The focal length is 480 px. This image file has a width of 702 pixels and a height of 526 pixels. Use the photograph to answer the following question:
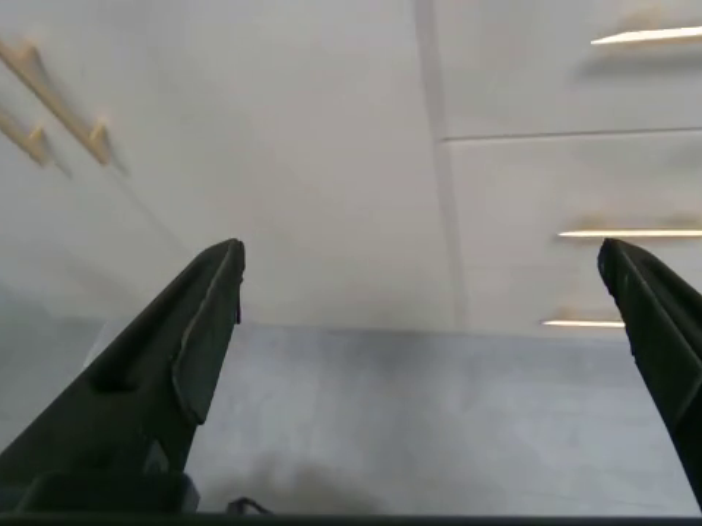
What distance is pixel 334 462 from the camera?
0.839 m

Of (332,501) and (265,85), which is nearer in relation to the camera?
(265,85)

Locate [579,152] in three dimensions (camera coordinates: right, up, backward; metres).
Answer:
(0.221, 0.107, -0.444)

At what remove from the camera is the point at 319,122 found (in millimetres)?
468

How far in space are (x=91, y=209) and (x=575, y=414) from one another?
2.620ft

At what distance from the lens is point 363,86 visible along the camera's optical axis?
426 mm

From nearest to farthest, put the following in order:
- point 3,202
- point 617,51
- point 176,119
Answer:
1. point 617,51
2. point 176,119
3. point 3,202

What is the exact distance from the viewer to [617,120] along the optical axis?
40.9 cm

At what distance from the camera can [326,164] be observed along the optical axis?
515 millimetres

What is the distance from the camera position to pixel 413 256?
63.8cm

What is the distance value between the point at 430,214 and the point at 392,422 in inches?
17.67

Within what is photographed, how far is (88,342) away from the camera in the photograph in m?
1.097

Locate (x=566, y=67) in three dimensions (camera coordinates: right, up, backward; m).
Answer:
(0.176, 0.160, -0.376)

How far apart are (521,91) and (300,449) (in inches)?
27.99

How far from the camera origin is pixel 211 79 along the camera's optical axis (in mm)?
446

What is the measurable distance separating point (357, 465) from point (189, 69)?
2.189 ft

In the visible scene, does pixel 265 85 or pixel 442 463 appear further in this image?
pixel 442 463

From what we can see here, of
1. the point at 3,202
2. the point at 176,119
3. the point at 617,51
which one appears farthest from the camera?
the point at 3,202

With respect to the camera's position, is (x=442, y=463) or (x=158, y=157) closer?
(x=158, y=157)

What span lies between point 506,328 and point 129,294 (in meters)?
0.651

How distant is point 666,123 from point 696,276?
0.927ft

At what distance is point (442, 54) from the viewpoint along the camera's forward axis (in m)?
0.386

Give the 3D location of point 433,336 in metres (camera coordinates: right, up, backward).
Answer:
(0.160, -0.142, -0.912)
